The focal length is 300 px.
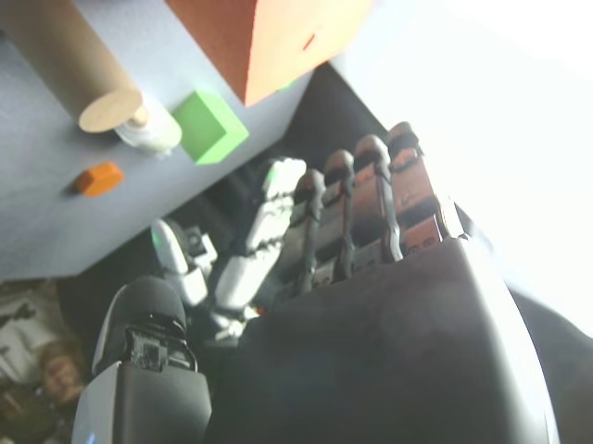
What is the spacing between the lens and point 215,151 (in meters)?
0.397

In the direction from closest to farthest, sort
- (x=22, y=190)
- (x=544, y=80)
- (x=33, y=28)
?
1. (x=33, y=28)
2. (x=22, y=190)
3. (x=544, y=80)

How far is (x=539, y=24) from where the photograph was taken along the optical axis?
1.436 feet

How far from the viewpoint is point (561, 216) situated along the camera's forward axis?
1.946ft

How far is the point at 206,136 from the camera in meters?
0.375

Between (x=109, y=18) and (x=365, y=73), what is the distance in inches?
20.79

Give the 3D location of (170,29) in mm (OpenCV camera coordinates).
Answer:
(-125, -176, 256)

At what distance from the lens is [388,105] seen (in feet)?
2.140

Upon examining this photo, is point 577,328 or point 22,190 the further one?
point 577,328

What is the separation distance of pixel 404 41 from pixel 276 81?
447mm

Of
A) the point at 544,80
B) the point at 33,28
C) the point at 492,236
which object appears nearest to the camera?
the point at 33,28

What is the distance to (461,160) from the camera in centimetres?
63.7

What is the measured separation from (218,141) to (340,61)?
16.33 inches

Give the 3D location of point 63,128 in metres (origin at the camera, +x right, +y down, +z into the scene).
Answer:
(-0.227, -0.097, 0.268)

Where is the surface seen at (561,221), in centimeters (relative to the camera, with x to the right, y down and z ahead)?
(48.4, -2.9, 60.0)

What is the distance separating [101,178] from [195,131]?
123mm

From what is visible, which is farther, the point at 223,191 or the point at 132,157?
the point at 223,191

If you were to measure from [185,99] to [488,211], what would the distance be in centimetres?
63.2

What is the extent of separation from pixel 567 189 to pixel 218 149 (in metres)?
0.611

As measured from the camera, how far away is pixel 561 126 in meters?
0.502

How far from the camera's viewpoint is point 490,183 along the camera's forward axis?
2.077 feet

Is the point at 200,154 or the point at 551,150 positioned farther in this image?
the point at 551,150

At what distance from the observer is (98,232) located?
55.1cm
